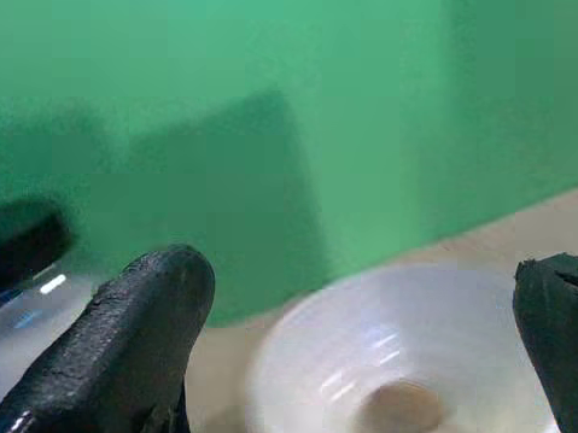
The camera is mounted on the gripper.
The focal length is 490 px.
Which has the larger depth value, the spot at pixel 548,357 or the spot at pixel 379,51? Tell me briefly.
The spot at pixel 379,51 sits farther back.
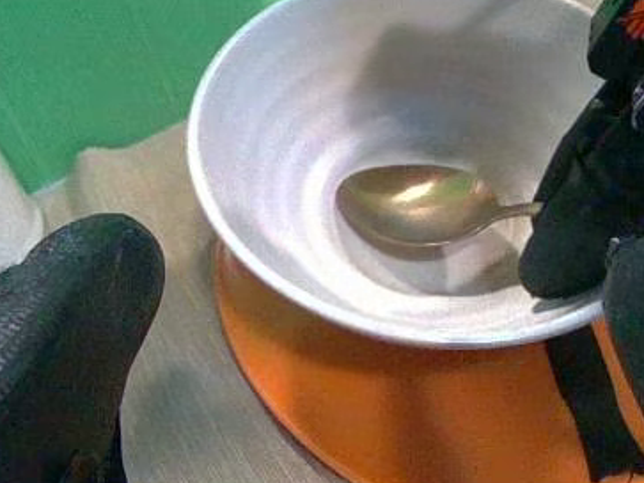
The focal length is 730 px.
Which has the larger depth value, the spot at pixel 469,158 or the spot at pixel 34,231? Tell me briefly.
The spot at pixel 34,231 sits farther back.
